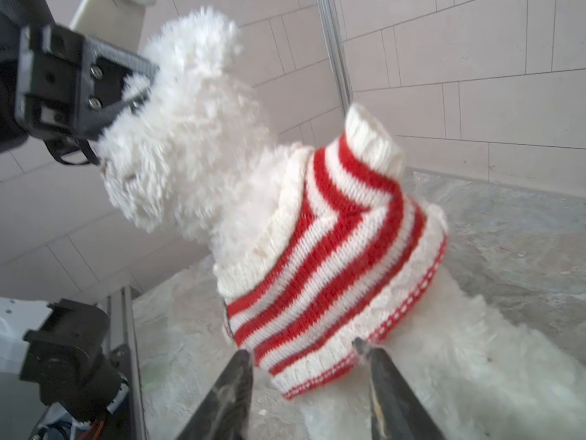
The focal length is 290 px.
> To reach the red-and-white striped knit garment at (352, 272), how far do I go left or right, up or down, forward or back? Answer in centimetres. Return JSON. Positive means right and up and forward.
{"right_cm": 2.3, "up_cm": 0.1, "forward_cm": 4.2}
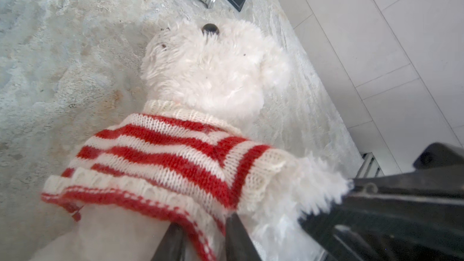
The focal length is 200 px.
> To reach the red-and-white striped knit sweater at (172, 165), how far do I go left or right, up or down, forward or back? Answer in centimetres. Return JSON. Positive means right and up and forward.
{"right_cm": -1.5, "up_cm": 2.1, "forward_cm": 1.4}
